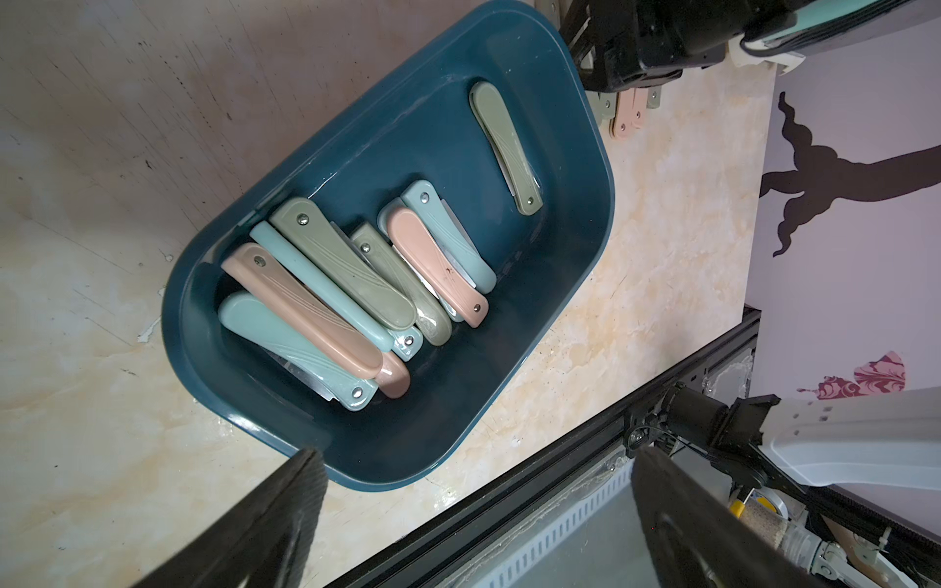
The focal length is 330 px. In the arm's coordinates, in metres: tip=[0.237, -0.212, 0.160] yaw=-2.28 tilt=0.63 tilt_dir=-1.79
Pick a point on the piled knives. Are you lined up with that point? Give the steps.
Piled knives: pixel (356, 284)
Spot straight below the gripper: (366, 347)
Error right in the image ~ -0.002 m
Error up in the image ~ 0.034 m
Image right, in the arm's axes = (cos(yaw), sin(yaw)) = (cos(-2.28), sin(-2.28)) = (-0.651, -0.759)
Image up, in the arm's axes = (-sin(yaw), cos(yaw)) = (0.759, -0.651)
Move = error right * image right + error up * image up = -0.002 * (-0.651, -0.759) + 0.034 * (0.759, -0.651) = (0.027, -0.021) m
Target = tip + move = (0.237, -0.212) + (0.027, -0.021) = (0.264, -0.233) m
Distance to move = sqrt(0.027**2 + (-0.021)**2) = 0.034 m
Lined up (within 0.02 m)? 0.034 >= 0.02, so no
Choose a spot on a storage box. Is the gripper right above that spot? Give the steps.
Storage box: pixel (458, 407)
Spot straight below the gripper: (366, 347)
Error right in the image ~ 0.047 m
Error up in the image ~ -0.040 m
Image right, in the arm's axes = (cos(yaw), sin(yaw)) = (cos(-2.28), sin(-2.28)) = (-0.651, -0.759)
Image up, in the arm's axes = (-sin(yaw), cos(yaw)) = (0.759, -0.651)
Move = error right * image right + error up * image up = 0.047 * (-0.651, -0.759) + (-0.040) * (0.759, -0.651) = (-0.061, -0.010) m
Target = tip + move = (0.237, -0.212) + (-0.061, -0.010) = (0.176, -0.222) m
Distance to move = sqrt((-0.061)**2 + (-0.010)**2) = 0.062 m
Lined up (within 0.02 m)? 0.062 >= 0.02, so no
